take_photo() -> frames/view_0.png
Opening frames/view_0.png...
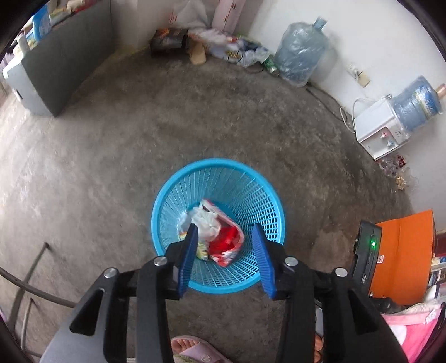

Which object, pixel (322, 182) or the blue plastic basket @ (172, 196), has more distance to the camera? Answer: Pixel (322, 182)
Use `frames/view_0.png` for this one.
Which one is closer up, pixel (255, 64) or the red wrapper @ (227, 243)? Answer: The red wrapper @ (227, 243)
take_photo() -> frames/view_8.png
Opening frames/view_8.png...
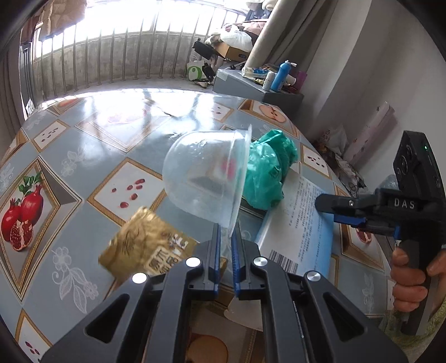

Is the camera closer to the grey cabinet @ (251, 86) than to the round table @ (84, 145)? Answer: No
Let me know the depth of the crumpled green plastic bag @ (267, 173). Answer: 12.8 centimeters
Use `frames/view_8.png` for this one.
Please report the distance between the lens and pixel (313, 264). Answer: 11.9 centimeters
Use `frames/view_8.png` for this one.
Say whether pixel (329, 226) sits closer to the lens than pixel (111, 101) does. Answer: Yes
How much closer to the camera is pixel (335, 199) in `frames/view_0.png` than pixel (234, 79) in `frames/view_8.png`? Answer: 12.9 centimeters
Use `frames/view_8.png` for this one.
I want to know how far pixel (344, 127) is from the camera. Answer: 123.2 centimeters
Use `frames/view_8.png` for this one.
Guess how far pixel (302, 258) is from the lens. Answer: 12.0 centimeters
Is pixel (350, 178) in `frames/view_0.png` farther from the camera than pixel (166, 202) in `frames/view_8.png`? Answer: Yes
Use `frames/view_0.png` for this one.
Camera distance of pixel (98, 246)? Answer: 39.5 centimeters
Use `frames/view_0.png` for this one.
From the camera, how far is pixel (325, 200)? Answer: 63.0 centimeters
